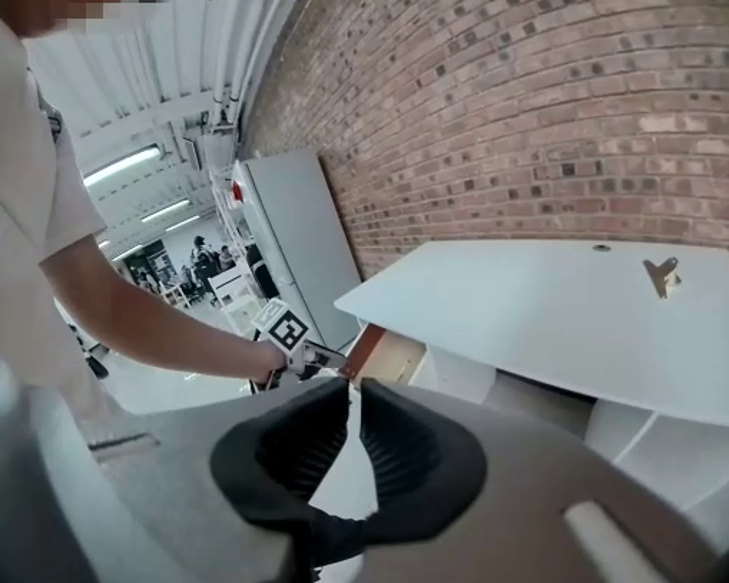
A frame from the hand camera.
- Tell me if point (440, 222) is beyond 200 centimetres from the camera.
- no
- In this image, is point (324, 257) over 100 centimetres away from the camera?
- yes
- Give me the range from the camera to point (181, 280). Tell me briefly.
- Roughly 431 centimetres from the viewpoint.
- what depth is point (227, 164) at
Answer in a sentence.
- That's 311 centimetres.
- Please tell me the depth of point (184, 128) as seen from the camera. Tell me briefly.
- Roughly 194 centimetres.
